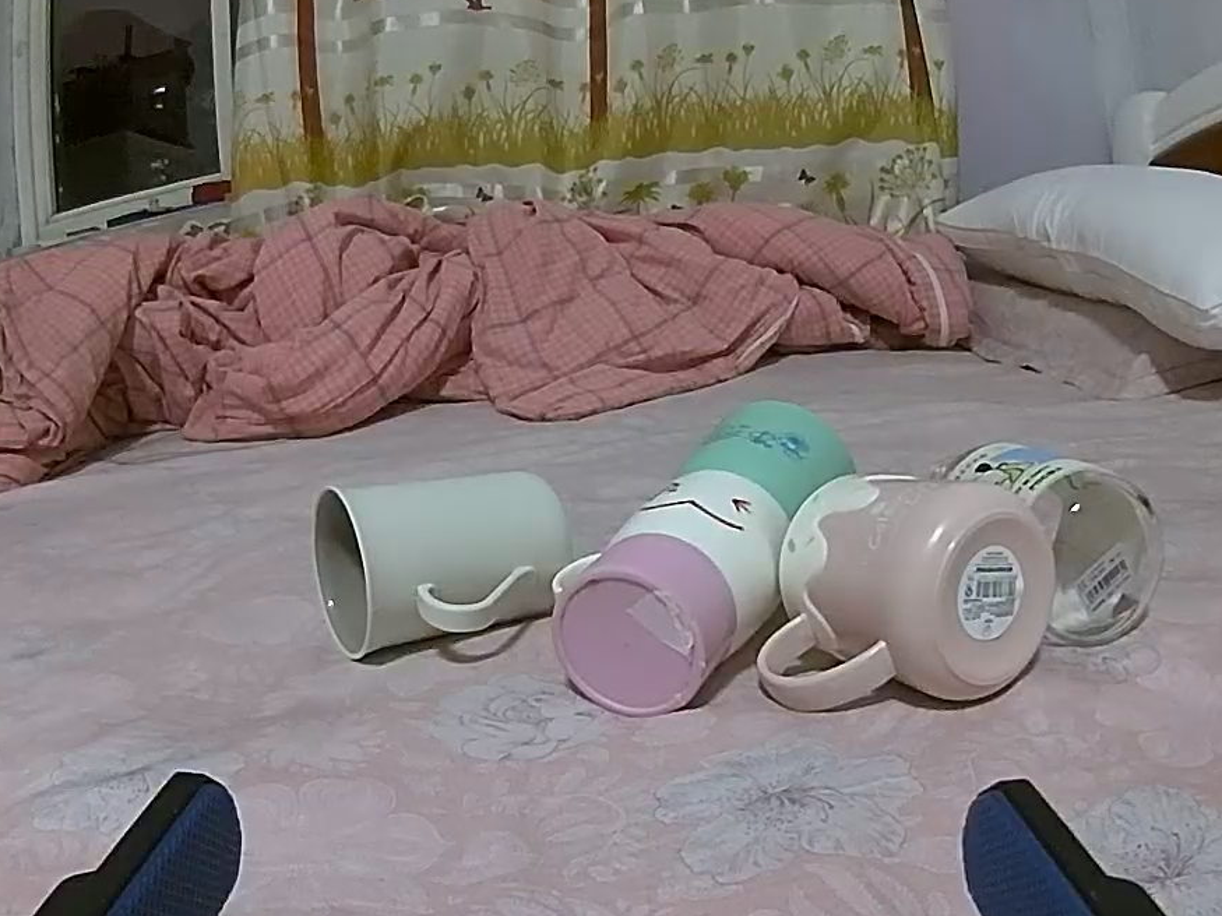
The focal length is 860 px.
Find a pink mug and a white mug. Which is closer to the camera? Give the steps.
Pink mug: at (936, 580), depth ≈ 28.3 cm
White mug: at (440, 562), depth ≈ 37.8 cm
Comparison: 28.3 < 37.8
Closer to the camera: pink mug
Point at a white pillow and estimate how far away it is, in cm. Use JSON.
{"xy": [1173, 259], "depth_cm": 73.7}
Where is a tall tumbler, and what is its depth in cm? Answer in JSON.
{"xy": [692, 566], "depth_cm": 32.8}
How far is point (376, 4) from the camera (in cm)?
114.7
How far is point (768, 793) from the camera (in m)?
0.26
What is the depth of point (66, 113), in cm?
136.1
